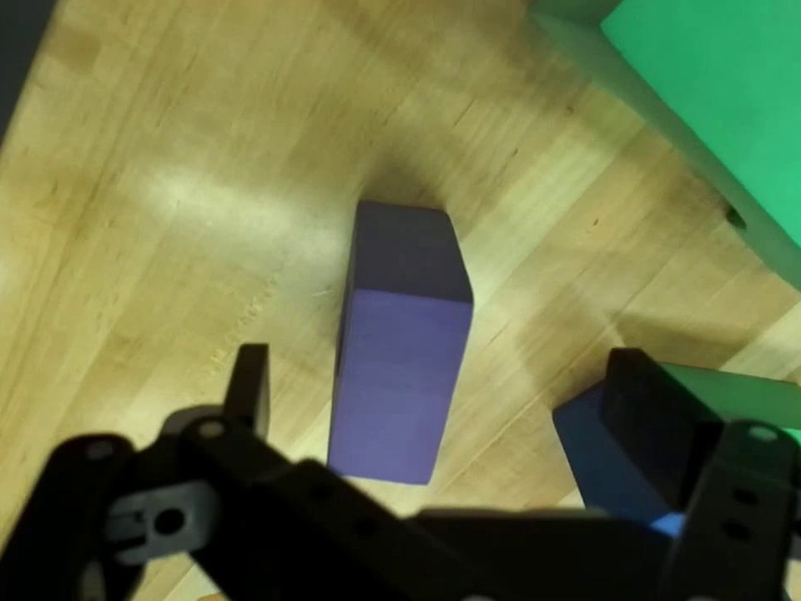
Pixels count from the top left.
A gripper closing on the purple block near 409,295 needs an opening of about 3.8 cm.
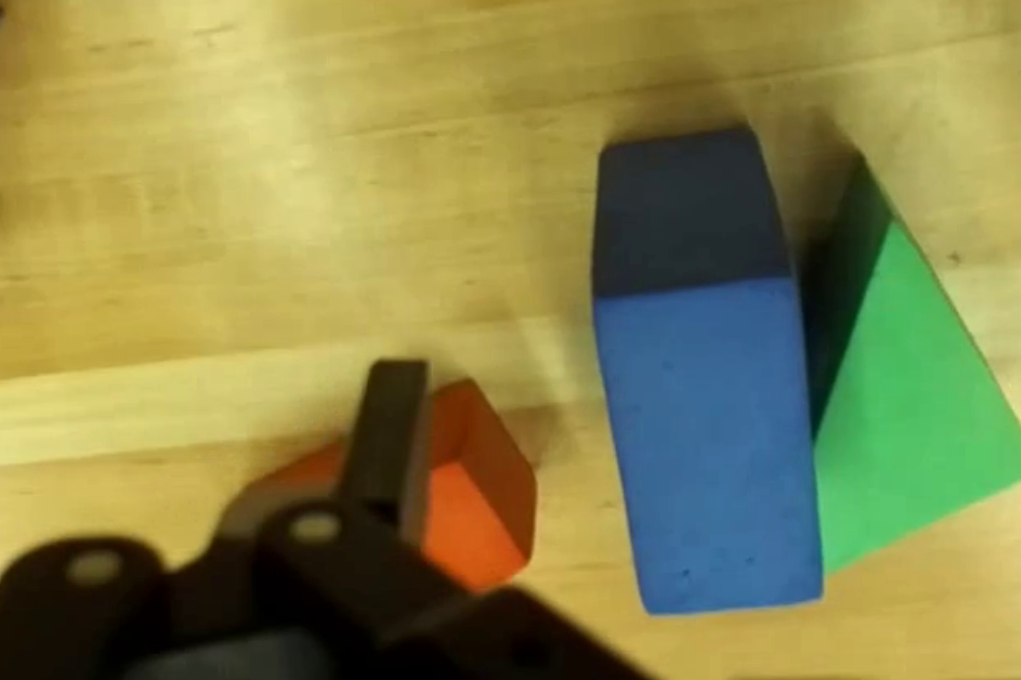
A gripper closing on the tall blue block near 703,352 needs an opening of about 3.6 cm.
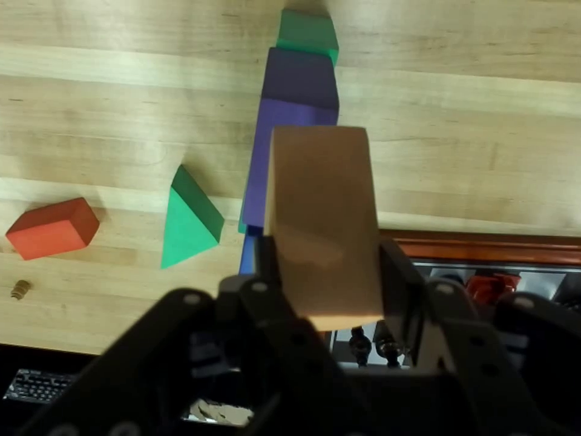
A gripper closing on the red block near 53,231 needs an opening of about 5.0 cm.
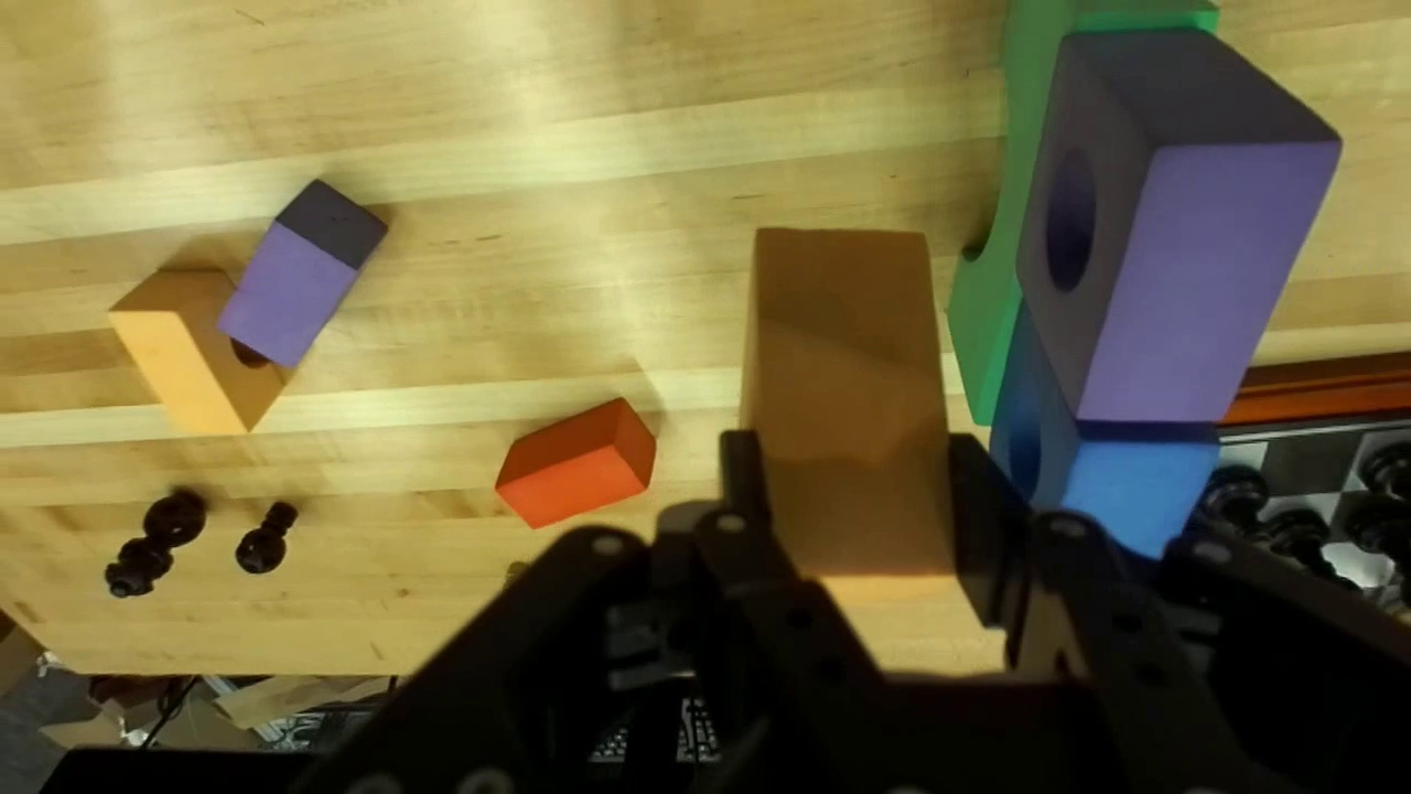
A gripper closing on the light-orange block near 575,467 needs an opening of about 4.9 cm.
